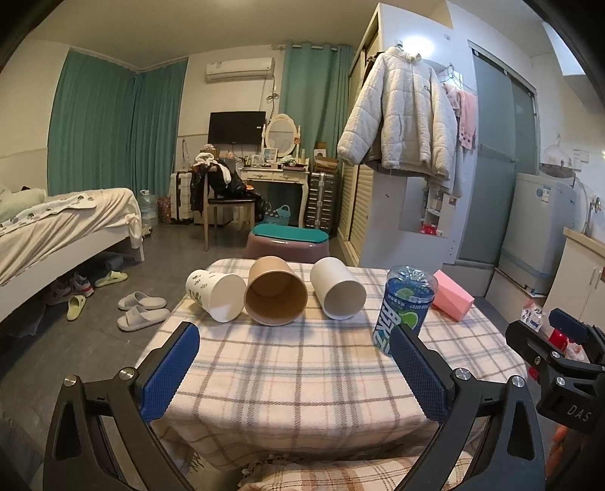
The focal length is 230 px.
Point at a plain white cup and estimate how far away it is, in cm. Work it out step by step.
Pixel: (341, 294)
Edge pixels: (320, 302), (352, 274)
Span in the image = √((352 − 320)² + (302 − 274)²) = 43 px
Physical span ≈ 6.5 cm
Distance from the camera = focal length × physical span ÷ span in the image = 230 × 6.5 ÷ 43 = 34.8 cm
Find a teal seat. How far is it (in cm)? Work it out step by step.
Pixel: (272, 230)
Edge pixels: (253, 229), (328, 238)
Span in the image = √((328 − 253)² + (238 − 229)²) = 76 px
Physical span ≈ 30.9 cm
Distance from the camera = focal length × physical span ÷ span in the image = 230 × 30.9 ÷ 76 = 93.5 cm
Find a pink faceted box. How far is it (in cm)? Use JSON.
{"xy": [452, 299], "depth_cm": 34.9}
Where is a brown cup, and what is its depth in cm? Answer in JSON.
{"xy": [276, 294], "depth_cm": 39.5}
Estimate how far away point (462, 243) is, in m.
1.370
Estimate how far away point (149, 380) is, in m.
0.061
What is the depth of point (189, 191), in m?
2.519
